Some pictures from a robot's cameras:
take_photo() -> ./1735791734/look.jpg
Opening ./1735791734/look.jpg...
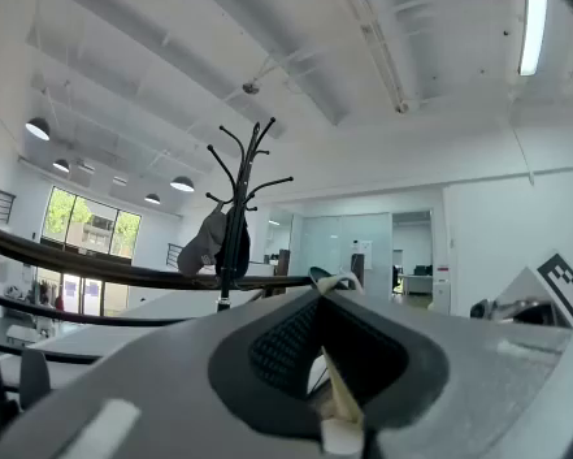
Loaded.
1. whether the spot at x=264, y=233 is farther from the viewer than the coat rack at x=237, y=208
yes
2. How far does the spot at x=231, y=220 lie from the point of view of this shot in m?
0.76
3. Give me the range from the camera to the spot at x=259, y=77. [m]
1.86
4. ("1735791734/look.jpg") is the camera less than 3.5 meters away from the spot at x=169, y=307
yes
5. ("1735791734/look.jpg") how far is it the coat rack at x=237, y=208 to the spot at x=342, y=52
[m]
2.43
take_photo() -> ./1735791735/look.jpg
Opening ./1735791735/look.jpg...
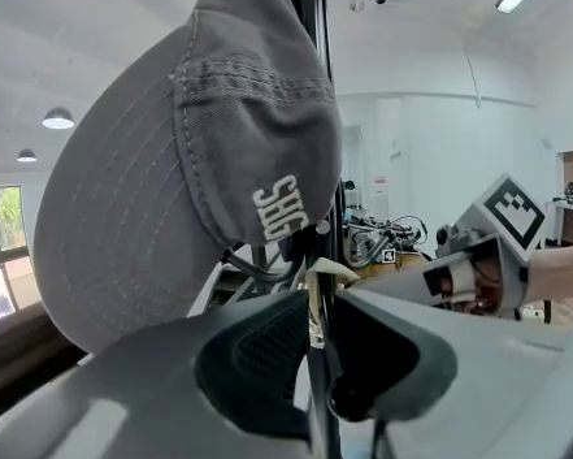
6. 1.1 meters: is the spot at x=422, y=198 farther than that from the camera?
yes
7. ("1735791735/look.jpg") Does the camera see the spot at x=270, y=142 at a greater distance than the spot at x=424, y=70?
no
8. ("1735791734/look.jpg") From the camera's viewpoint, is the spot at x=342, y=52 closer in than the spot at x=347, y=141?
yes
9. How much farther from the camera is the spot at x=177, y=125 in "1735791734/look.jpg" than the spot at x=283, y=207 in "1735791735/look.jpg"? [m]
3.44
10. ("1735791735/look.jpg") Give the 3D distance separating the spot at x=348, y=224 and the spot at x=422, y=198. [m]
1.61
